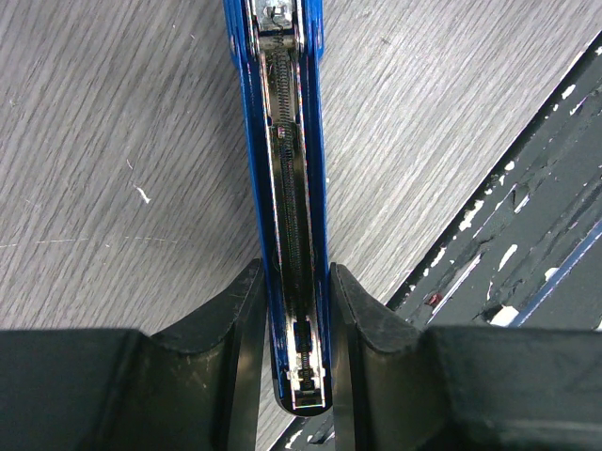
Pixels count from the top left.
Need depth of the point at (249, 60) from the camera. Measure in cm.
~10.8 cm.

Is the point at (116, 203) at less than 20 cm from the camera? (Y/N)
Y.

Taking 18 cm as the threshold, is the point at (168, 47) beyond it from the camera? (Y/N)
N.

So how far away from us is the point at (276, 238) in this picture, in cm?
~12.6 cm.

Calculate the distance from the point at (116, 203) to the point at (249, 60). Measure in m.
~0.076 m.

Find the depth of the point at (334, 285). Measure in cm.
~11.5 cm.

